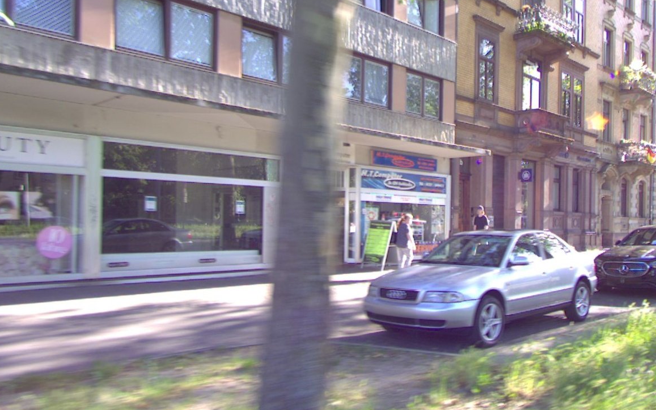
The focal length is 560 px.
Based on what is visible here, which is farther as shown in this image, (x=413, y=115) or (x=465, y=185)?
(x=465, y=185)

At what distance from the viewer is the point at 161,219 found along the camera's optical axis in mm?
18608

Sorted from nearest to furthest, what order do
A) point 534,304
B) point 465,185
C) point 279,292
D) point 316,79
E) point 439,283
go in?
point 316,79, point 439,283, point 534,304, point 279,292, point 465,185

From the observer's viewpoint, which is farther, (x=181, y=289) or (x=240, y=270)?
(x=240, y=270)

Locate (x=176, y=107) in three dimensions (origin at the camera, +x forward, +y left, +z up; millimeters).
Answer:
(11907, 3086, 1924)

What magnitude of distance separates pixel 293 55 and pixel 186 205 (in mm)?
16401

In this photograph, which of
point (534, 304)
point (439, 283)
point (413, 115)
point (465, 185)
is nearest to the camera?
point (439, 283)

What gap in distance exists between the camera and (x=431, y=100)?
1970 cm

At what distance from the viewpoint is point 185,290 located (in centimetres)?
1102

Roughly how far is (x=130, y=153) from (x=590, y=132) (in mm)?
20585

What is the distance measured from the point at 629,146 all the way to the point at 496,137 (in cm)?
1189

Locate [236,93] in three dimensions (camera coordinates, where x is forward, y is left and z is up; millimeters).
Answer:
(13642, 2134, 2540)

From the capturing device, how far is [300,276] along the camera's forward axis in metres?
13.5

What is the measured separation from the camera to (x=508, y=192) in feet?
72.2

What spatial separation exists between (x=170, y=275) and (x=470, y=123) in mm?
11965

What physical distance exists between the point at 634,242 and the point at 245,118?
949cm

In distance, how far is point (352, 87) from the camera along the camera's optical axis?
2.41 meters

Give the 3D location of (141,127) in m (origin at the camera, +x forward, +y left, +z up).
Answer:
(12.34, 3.91, 1.57)

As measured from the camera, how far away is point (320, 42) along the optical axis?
224 centimetres

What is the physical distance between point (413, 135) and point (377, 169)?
1837 mm

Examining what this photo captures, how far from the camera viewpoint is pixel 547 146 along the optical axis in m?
23.3

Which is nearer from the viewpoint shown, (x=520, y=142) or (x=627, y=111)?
(x=520, y=142)

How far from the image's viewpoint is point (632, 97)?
97.6 feet
